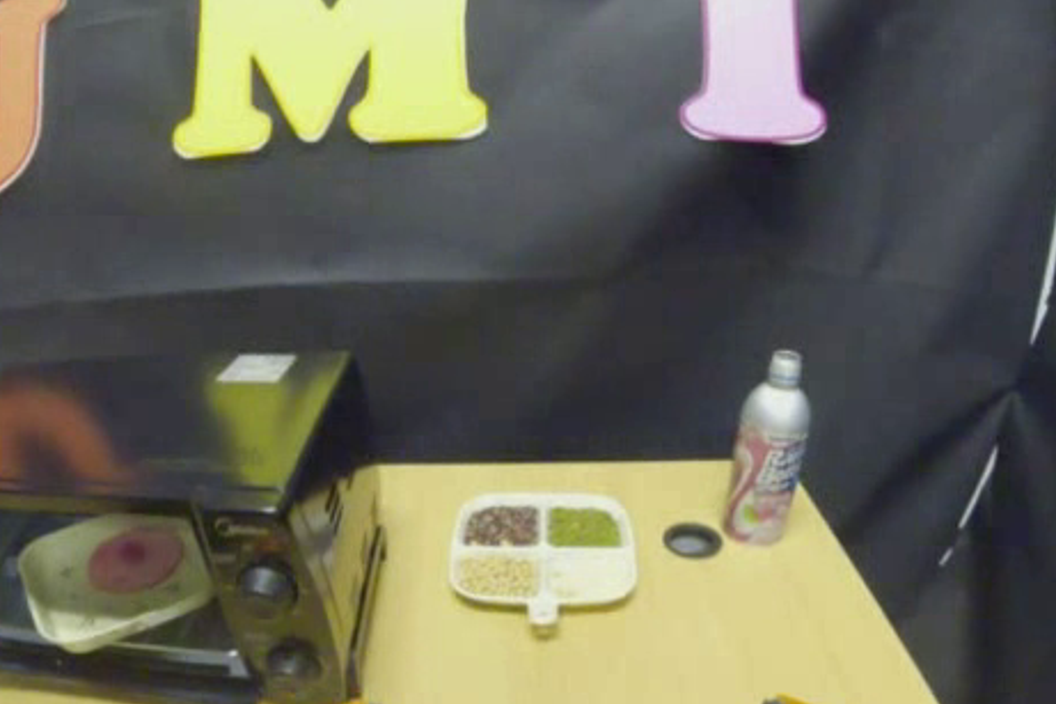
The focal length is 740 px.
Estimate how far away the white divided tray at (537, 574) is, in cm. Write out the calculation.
True size ~ 15.2 cm
Opposite edges: (450, 561), (633, 561)
Size in pixels = 633 - 450 = 183 px
Distance = focal length * true size / size in pixels = 740 * 15.2 / 183 = 61.5 cm
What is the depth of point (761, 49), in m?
0.658
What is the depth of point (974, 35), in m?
0.636
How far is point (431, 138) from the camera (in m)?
0.698
